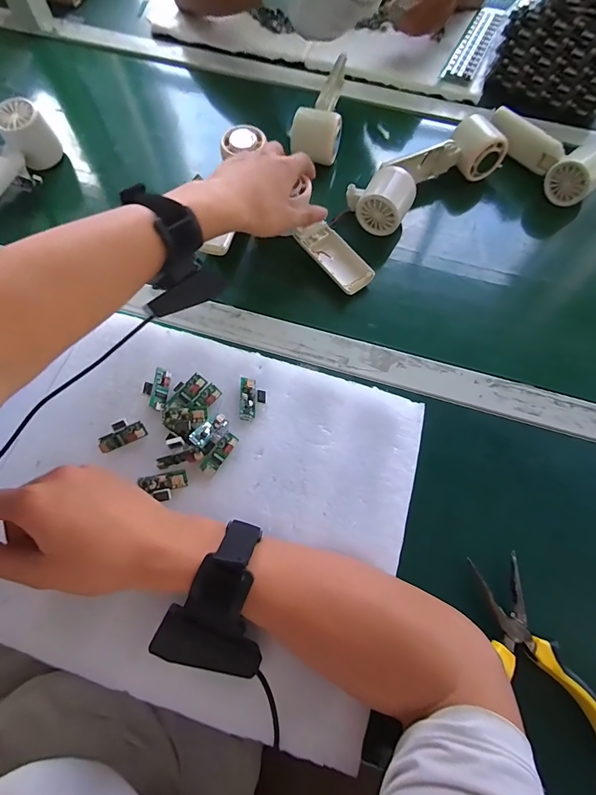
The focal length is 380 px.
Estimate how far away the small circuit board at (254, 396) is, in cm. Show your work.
Edges: (252, 379), (250, 420)
True size ≈ 3.7 cm
Apparent size = √((252 - 250)² + (420 - 379)²) = 41 px
Distance = focal length · true size / apparent size = 380 · 3.7 / 41 = 34.3 cm
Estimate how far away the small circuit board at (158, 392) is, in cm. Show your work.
Edges: (161, 368), (152, 408)
True size ≈ 3.7 cm
Apparent size = √((161 - 152)² + (408 - 368)²) = 41 px
Distance = focal length · true size / apparent size = 380 · 3.7 / 41 = 34.3 cm
